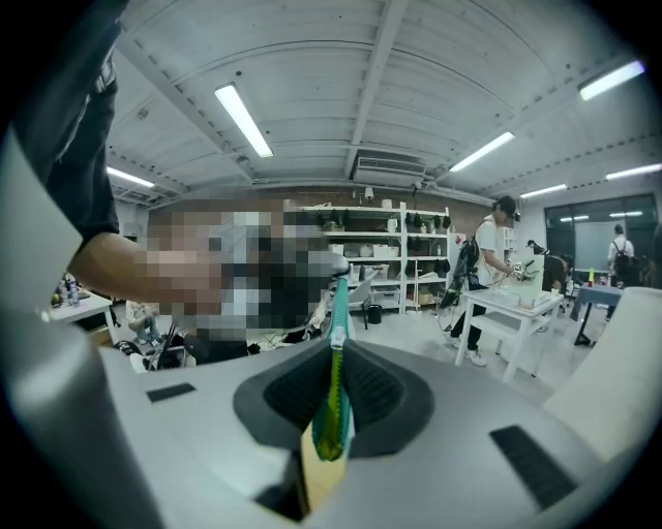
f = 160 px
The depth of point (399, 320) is 2.453 m.
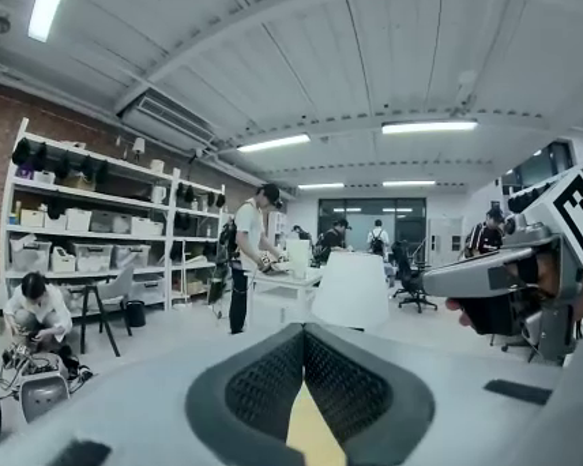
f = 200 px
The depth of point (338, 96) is 2.337 m.
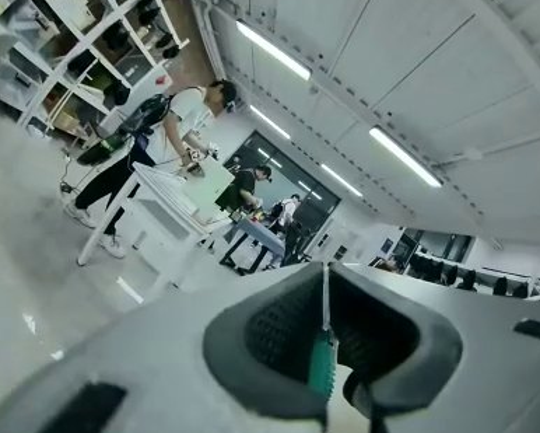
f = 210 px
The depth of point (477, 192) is 2.198 m.
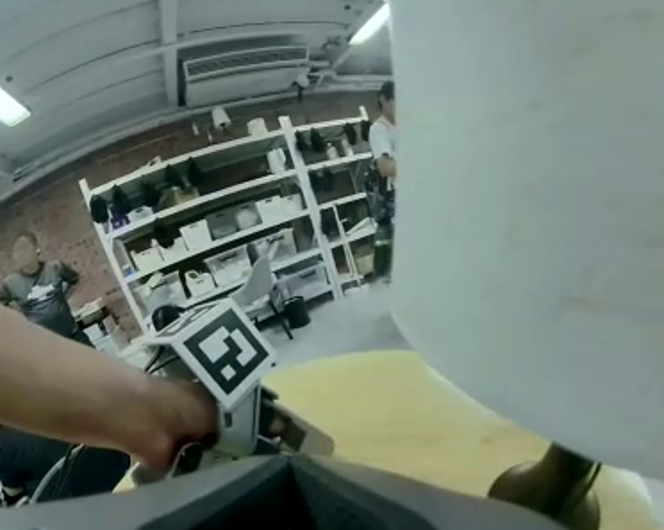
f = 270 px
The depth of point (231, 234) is 2.556 m.
